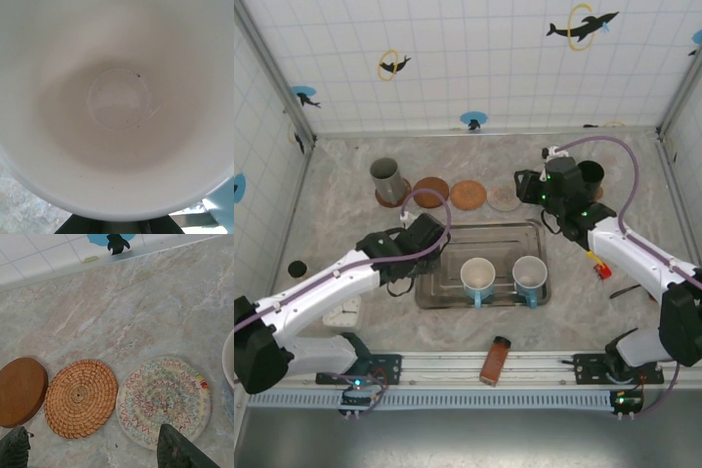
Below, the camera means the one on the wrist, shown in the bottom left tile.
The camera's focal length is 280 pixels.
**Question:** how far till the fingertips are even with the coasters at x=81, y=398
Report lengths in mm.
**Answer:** 219mm

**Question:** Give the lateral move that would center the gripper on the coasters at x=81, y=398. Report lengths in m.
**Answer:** 0.012m to the left

